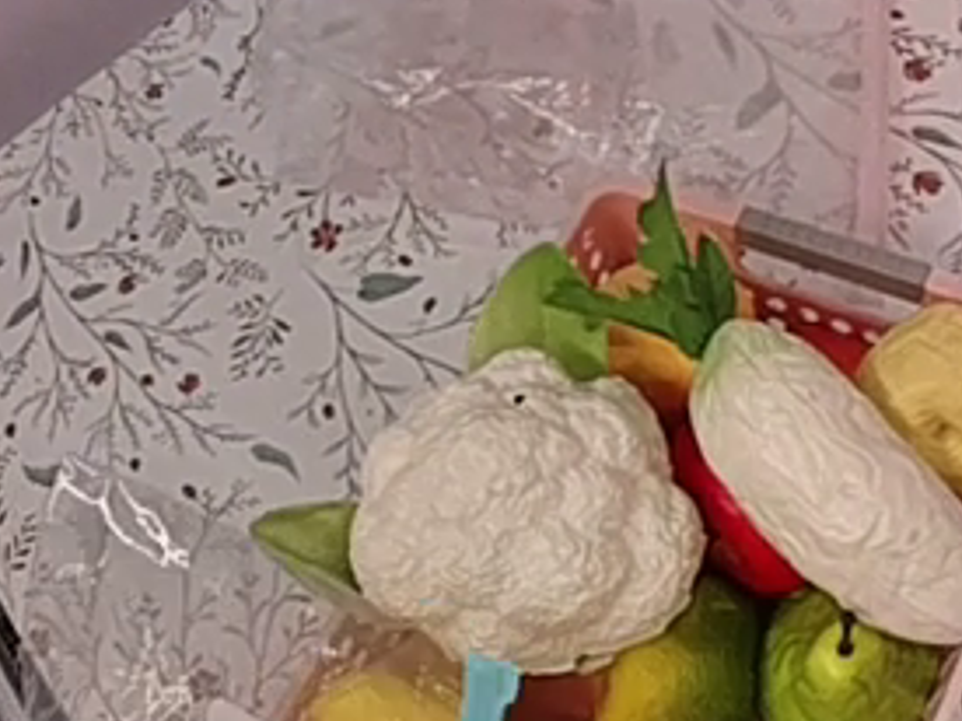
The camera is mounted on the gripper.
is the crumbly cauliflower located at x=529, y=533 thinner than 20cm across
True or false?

true

